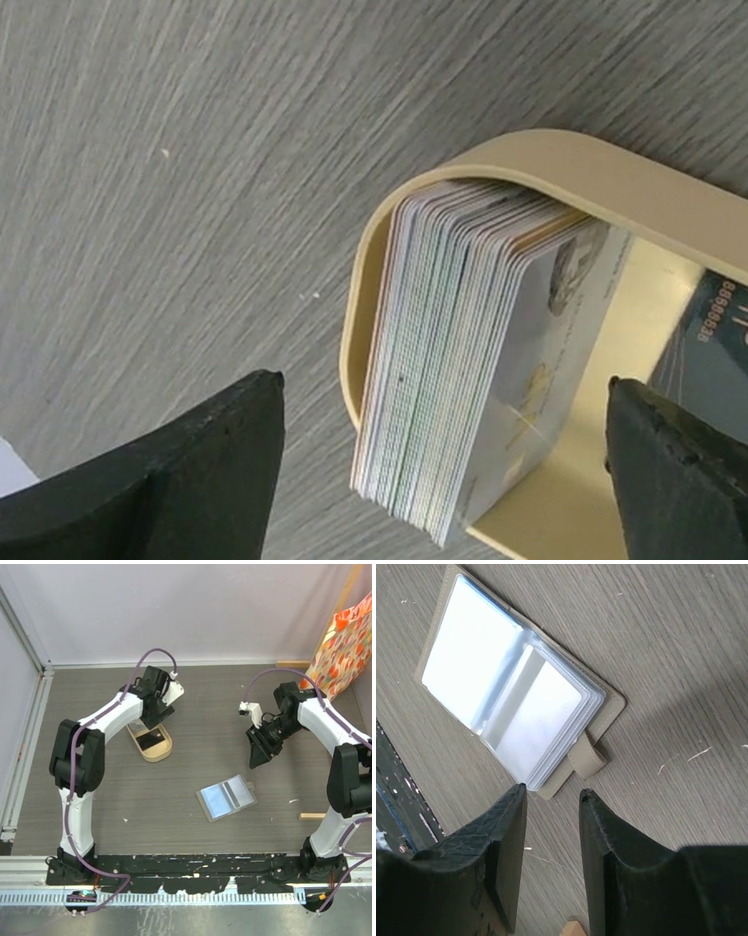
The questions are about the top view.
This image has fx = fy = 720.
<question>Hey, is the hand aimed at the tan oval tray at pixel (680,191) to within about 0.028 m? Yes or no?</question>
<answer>No</answer>
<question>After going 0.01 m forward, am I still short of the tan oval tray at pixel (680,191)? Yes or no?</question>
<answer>Yes</answer>
